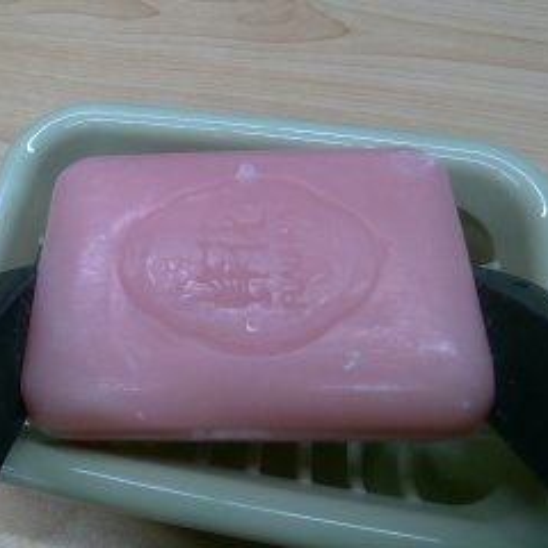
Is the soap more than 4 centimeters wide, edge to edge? yep
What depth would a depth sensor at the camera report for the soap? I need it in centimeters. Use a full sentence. Measured from the camera, the soap is 8.1 centimeters away.
